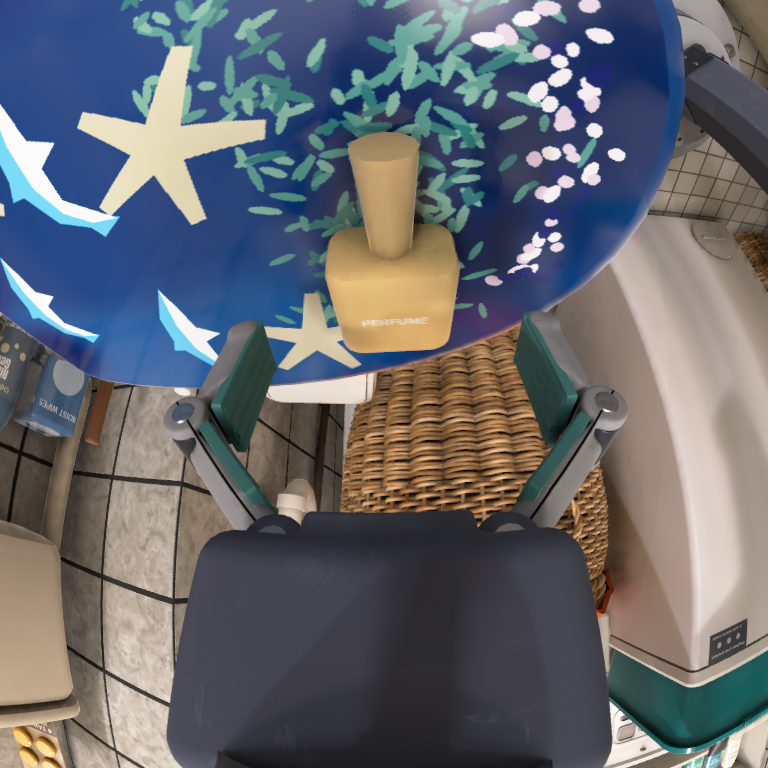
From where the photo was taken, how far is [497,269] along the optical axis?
0.163 metres

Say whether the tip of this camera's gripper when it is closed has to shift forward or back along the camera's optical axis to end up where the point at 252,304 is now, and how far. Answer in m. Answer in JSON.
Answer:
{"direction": "forward", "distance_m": 0.050}

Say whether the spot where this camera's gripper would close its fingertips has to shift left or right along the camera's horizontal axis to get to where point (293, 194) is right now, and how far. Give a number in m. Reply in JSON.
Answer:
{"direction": "left", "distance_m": 0.038}

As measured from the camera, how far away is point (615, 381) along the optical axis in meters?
0.552

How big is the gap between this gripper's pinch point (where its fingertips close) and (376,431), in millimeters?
451

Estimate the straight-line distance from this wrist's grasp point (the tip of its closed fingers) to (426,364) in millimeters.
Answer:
446

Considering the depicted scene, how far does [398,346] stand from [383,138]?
9.3 cm

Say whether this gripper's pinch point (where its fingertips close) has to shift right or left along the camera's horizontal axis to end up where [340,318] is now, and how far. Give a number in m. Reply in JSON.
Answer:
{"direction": "left", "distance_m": 0.022}

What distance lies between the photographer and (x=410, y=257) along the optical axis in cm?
13.0

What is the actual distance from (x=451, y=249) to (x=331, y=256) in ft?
0.153

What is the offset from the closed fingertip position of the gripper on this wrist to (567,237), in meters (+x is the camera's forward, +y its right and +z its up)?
(0.005, 0.080, 0.049)

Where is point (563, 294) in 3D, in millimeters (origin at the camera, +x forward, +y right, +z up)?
(178, 99, 49)

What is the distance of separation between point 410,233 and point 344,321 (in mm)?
48

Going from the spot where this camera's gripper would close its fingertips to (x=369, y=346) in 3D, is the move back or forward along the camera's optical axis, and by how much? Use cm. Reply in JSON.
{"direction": "forward", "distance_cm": 3.1}

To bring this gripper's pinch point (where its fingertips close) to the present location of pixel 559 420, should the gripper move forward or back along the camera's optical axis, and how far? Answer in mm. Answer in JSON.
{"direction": "back", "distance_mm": 36}

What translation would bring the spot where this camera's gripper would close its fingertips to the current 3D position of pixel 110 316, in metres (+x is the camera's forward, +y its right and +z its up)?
(0.048, -0.179, 0.026)

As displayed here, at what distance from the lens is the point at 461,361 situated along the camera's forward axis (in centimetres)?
56.4

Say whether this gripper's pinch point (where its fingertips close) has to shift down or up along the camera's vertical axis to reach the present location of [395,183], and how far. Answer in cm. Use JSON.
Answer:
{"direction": "up", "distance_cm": 4.3}

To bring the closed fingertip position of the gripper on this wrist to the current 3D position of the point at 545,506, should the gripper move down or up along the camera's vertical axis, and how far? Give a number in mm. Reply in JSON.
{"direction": "down", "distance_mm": 46}

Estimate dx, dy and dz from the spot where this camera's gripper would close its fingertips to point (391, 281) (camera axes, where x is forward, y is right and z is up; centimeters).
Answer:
(-0.7, -0.1, 2.0)
